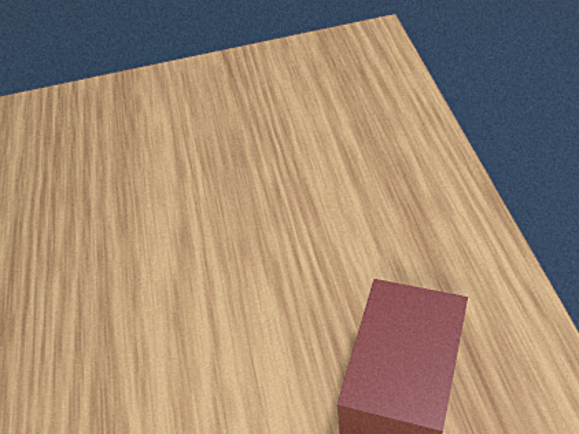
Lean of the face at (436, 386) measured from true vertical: 90°
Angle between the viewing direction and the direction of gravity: 42°
